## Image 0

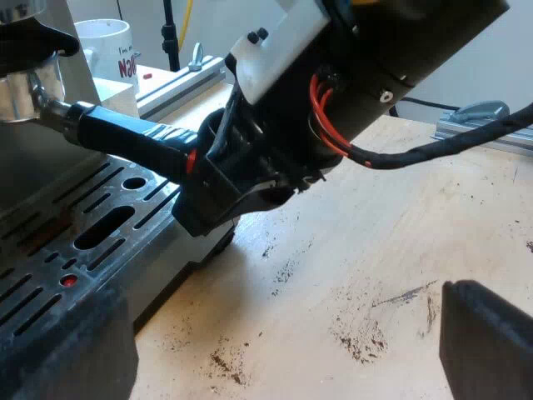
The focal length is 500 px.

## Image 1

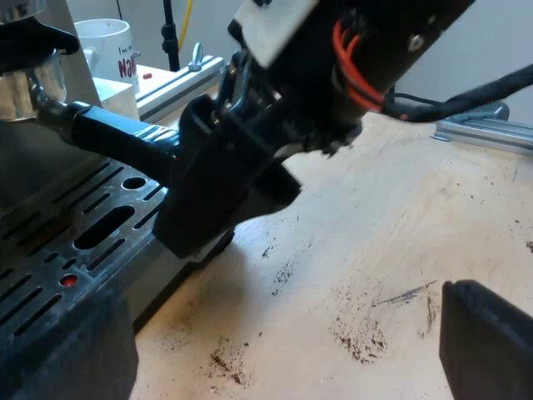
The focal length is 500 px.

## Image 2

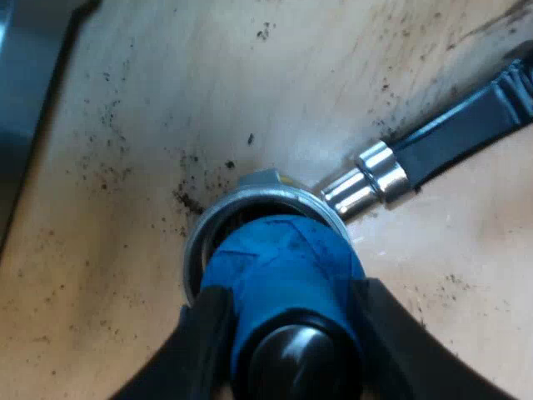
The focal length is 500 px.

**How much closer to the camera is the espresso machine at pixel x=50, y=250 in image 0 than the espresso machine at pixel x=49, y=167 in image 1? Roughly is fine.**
6 cm

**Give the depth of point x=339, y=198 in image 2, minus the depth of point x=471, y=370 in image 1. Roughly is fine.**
9 cm

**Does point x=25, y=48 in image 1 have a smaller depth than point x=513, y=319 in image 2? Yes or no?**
No

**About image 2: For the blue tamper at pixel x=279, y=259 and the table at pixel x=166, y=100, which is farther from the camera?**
The table

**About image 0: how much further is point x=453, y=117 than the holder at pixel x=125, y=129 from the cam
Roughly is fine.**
Approx. 31 cm

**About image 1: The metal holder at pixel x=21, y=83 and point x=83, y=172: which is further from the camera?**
Point x=83, y=172

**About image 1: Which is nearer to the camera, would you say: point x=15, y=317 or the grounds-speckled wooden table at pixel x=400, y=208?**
Point x=15, y=317

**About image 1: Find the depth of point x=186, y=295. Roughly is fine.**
Approx. 39 cm

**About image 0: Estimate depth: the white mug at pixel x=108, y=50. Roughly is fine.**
Approx. 63 cm

